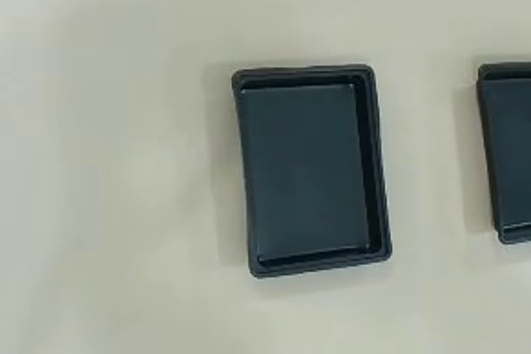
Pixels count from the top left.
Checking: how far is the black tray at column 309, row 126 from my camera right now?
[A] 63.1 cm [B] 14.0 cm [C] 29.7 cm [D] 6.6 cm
[A] 63.1 cm

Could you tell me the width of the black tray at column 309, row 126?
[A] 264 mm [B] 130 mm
[B] 130 mm

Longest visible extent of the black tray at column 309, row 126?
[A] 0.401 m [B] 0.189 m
[B] 0.189 m

